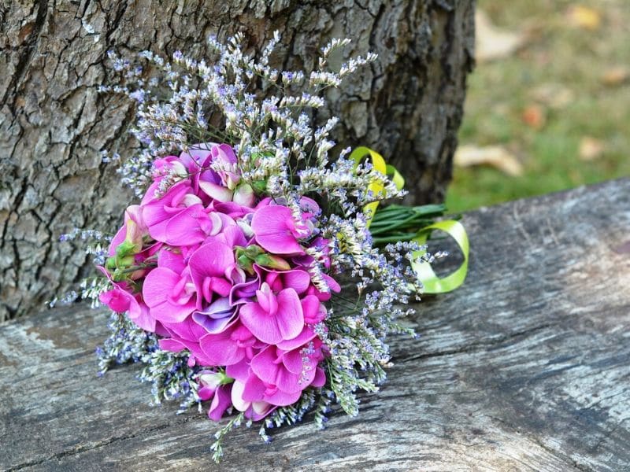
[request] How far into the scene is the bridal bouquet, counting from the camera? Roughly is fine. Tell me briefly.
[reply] Close to 676 millimetres.
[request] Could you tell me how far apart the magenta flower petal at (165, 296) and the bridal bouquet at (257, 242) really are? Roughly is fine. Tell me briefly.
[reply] That's roughly 66 millimetres.
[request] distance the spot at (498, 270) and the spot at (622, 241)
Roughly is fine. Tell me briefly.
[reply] They're about 112 millimetres apart.
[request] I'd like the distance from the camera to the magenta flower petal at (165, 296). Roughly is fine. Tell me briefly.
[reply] Close to 675 millimetres.
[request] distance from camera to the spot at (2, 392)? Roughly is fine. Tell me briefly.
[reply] Approximately 752 millimetres.
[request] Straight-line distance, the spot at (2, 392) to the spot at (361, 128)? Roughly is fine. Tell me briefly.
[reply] 336 millimetres or so.
